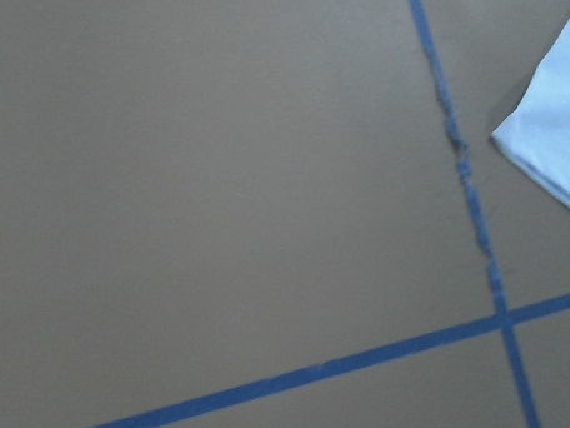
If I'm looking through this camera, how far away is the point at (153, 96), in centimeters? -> 38.7 centimeters.
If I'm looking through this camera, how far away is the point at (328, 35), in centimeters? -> 42.4 centimeters.
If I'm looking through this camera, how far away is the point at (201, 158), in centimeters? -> 38.5 centimeters.
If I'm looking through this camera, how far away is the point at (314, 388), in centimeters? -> 36.7 centimeters.
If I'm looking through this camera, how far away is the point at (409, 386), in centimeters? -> 37.9 centimeters.
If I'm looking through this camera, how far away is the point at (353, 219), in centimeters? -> 39.7 centimeters.
